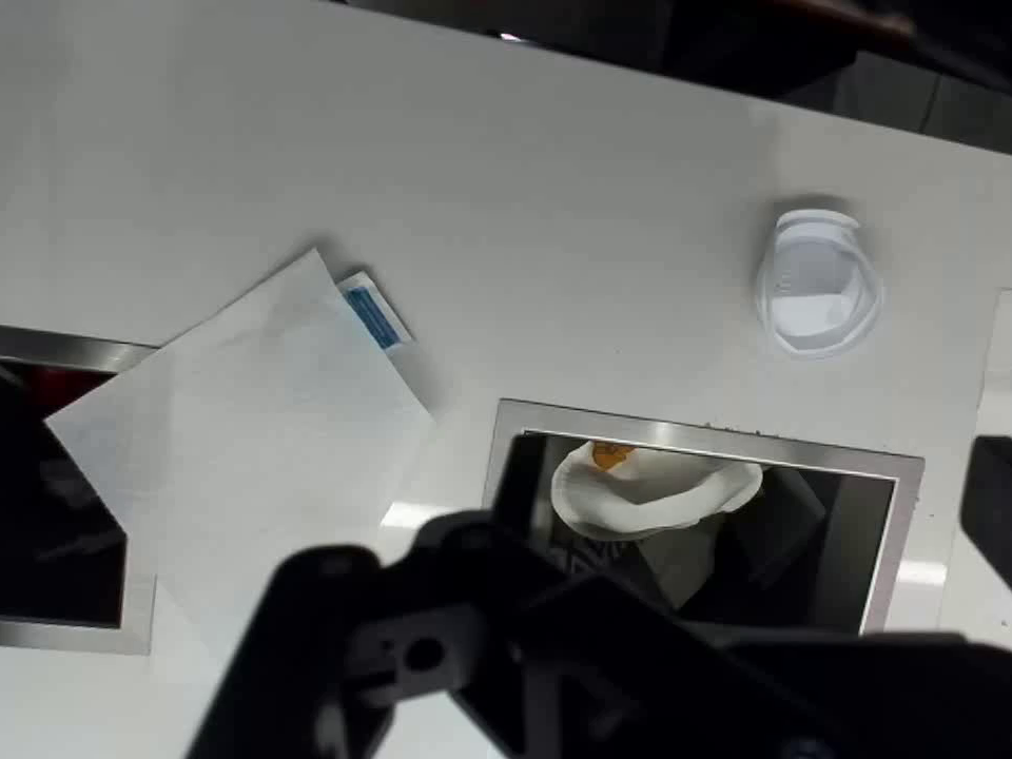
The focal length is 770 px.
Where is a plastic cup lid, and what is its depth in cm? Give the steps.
Pixel: (819, 285)
Edge pixels: (817, 209), (817, 354)
Size in pixels = 354 - 209 = 145 px
True size: about 9.1 cm
Depth = focal length * true size / size in pixels = 770 * 9.1 / 145 = 48.3 cm
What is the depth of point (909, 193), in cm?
48.5
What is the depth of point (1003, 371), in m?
0.519
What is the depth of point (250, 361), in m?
0.449
